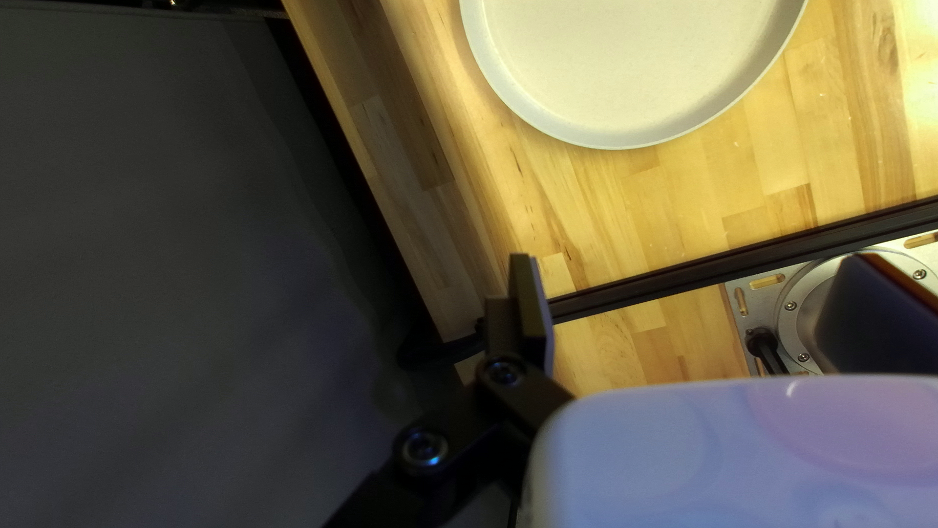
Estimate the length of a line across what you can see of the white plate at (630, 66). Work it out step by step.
Physical span ≈ 21.4 cm
Opposite edges: (483, 75), (763, 75)
Span in pixels = 763 - 483 = 280 px
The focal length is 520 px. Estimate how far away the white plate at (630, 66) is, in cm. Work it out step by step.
Distance = focal length × physical span / span in pixels = 520 × 21.4 / 280 = 39.7 cm
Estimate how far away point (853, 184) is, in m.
0.423
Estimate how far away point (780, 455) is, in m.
0.068
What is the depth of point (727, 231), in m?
0.457
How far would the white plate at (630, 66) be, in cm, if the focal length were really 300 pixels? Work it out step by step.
Distance = focal length × physical span / span in pixels = 300 × 21.4 / 280 = 22.9 cm
